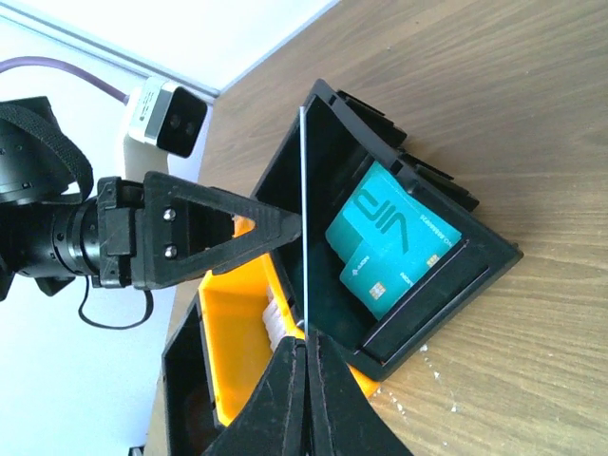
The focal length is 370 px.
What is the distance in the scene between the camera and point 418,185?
0.184 metres

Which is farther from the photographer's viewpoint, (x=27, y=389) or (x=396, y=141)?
(x=27, y=389)

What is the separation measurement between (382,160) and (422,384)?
0.150 m

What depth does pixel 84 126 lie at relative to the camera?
2.194ft

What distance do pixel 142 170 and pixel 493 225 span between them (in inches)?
8.91

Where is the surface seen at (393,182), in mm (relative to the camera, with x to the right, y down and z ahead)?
(60, -32, 254)

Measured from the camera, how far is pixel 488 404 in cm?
20.8

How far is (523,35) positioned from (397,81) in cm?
10.7

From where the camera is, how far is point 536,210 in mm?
210

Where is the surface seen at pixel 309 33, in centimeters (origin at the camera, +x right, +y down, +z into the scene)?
(0.5, -25.5, 48.1)

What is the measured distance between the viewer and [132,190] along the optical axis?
21.7 cm

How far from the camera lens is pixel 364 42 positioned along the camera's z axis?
1.244 feet

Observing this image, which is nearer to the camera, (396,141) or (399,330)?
(399,330)

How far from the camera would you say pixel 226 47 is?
61.6 centimetres

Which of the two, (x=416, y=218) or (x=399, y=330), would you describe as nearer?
(x=399, y=330)

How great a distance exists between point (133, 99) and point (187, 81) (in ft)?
1.882

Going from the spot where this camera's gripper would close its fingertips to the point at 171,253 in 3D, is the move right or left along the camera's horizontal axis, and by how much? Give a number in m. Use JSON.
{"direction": "left", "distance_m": 0.076}

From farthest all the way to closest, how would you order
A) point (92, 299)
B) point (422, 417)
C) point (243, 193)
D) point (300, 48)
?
point (92, 299) > point (243, 193) > point (300, 48) > point (422, 417)

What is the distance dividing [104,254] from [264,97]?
0.410 metres

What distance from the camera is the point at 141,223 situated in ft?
0.682

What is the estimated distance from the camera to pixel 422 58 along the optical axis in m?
0.307

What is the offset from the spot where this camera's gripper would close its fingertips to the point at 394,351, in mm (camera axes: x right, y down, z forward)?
(54, 41, 130)

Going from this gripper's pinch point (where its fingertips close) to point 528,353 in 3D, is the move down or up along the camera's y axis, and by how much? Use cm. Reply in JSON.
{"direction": "down", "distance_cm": 3.4}

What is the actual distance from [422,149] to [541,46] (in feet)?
0.316

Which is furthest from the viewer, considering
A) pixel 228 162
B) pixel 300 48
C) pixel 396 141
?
pixel 228 162

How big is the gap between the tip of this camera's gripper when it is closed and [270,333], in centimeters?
27.9

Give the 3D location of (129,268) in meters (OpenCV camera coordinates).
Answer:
(-0.100, 0.022, 0.211)
